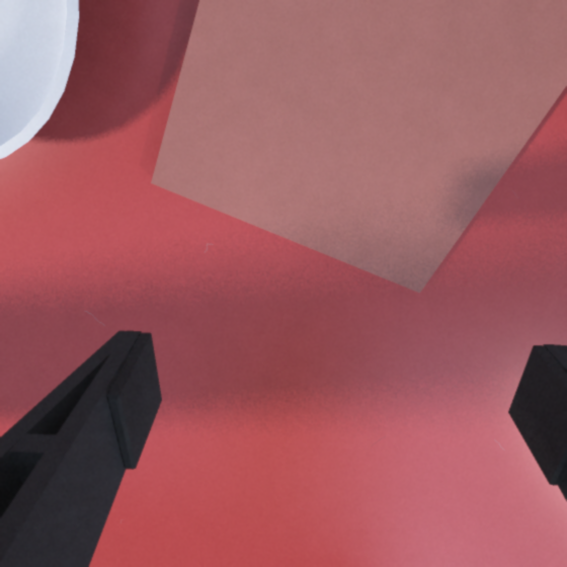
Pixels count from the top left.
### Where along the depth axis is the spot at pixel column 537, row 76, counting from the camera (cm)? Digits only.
12.8

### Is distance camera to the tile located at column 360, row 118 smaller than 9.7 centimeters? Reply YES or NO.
NO.

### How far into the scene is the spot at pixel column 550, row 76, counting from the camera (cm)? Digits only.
12.8

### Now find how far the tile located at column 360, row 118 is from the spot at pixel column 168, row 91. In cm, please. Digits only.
6.3

